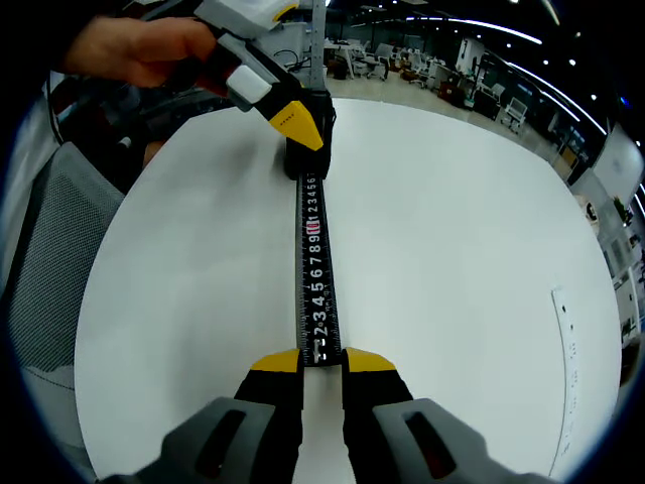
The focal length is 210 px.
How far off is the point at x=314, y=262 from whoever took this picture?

Approx. 0.142 m

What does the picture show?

A fisheye view of a white table in an office, with yellow-tipped gripper fingers at the near end of a black measuring strip and a hand-held device at its far end.

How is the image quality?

The tabletop is bright and fairly clear, but the wide lens distorts the view and the edges are dark.

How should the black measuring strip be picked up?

Grip it by its edges, without bending it.

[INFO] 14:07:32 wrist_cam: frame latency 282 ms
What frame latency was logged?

The logged frame latency was 282 ms.

